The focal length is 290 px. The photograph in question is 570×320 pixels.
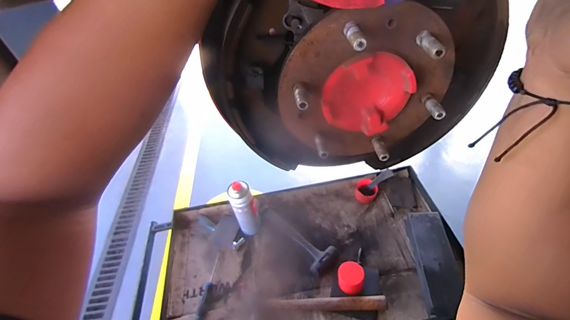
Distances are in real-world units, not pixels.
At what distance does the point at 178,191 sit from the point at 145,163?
1.576 ft

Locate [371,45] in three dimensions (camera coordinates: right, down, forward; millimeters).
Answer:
(80, -107, 272)

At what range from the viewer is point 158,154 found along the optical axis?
102.04 inches

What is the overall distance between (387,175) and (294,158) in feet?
2.00

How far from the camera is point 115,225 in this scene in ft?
6.62

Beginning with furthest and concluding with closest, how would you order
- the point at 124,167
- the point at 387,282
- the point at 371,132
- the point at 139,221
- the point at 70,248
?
1. the point at 124,167
2. the point at 139,221
3. the point at 387,282
4. the point at 371,132
5. the point at 70,248

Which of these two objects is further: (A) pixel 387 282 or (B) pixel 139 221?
(B) pixel 139 221

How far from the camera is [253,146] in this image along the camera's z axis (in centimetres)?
36.4

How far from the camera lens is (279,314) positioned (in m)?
0.73

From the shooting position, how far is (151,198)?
7.325ft

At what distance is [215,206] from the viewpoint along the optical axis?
1.00m

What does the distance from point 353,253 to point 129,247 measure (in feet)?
5.57

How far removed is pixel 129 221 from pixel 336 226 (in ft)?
5.93

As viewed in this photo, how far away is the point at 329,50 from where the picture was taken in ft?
0.88

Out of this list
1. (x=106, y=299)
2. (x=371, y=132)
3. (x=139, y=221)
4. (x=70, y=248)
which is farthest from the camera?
(x=139, y=221)

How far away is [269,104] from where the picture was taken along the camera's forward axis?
1.126 feet

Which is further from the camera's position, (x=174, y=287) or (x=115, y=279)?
(x=115, y=279)

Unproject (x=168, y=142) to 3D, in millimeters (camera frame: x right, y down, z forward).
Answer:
(-1073, -164, 2698)

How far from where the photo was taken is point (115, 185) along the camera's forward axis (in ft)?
7.31

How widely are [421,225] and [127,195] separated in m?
2.17

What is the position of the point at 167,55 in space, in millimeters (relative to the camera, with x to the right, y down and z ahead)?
(-88, -78, 220)

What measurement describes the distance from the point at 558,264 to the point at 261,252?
0.75m

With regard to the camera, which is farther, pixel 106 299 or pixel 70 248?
pixel 106 299
